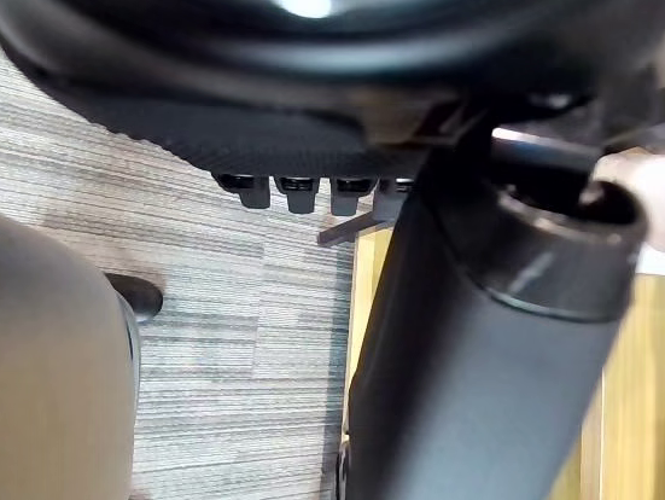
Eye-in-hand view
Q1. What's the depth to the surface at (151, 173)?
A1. 53.0 cm, roughly.

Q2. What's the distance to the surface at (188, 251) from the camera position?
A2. Around 54.4 cm.

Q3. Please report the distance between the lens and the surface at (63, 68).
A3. About 4.7 cm from the camera.

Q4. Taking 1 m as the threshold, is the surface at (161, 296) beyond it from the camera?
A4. no

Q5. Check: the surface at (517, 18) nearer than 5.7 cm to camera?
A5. yes

